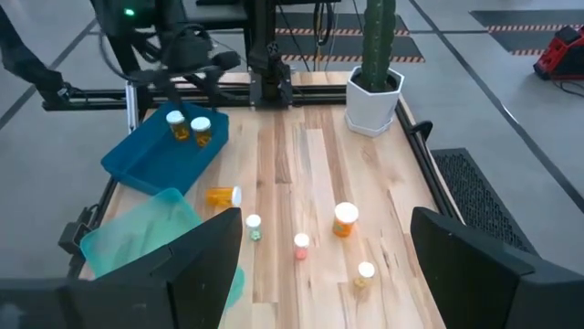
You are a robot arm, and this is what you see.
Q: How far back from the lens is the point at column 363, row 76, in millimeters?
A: Roughly 744 mm.
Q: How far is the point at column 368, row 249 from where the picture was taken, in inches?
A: Estimated at 23.3 in.
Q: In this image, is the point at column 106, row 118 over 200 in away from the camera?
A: No
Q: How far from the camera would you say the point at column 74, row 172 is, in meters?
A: That's 1.779 m.
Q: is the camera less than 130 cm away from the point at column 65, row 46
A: No
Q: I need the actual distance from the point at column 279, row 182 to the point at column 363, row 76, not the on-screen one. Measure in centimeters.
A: My estimate is 34.0 cm.
